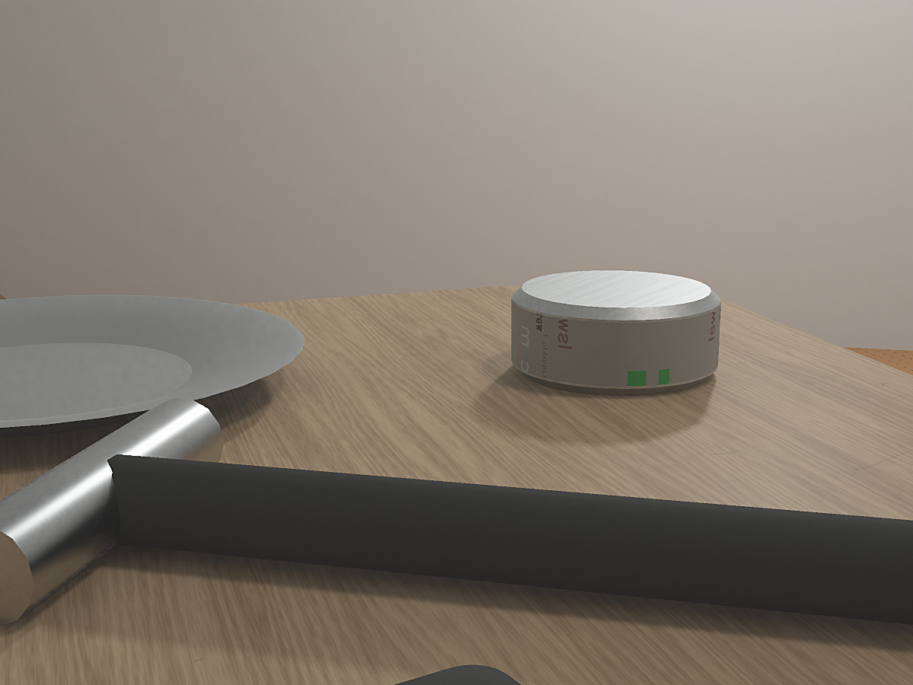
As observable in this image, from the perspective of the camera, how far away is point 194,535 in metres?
0.35

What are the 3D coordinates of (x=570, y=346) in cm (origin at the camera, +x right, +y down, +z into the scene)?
(4.4, 0.2, 51.5)

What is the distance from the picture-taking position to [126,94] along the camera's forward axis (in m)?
3.75

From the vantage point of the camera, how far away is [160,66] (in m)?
3.71

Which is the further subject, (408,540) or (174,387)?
(174,387)

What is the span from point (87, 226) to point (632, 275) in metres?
3.51

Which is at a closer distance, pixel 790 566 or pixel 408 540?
pixel 790 566

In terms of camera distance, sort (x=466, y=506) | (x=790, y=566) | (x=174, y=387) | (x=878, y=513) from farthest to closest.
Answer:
1. (x=174, y=387)
2. (x=878, y=513)
3. (x=466, y=506)
4. (x=790, y=566)

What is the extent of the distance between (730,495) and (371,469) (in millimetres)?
115

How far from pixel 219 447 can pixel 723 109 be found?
3128 mm

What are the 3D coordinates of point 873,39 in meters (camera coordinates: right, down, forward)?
(1.022, -0.742, 3.270)

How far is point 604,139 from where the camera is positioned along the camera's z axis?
347.6cm

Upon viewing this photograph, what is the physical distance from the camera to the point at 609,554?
1.069 ft

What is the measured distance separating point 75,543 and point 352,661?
0.268ft

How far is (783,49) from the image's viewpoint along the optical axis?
332.3cm

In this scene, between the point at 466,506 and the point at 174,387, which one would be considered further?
the point at 174,387

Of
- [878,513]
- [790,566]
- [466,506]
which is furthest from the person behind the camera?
[878,513]

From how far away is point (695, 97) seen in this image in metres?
3.40

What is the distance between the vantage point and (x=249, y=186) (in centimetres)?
373.0

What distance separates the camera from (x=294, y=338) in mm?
545

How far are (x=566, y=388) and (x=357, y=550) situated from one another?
0.20 meters

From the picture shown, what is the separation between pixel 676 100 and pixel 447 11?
0.64 metres

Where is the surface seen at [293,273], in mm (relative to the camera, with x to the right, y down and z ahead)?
(-459, -194, 3761)
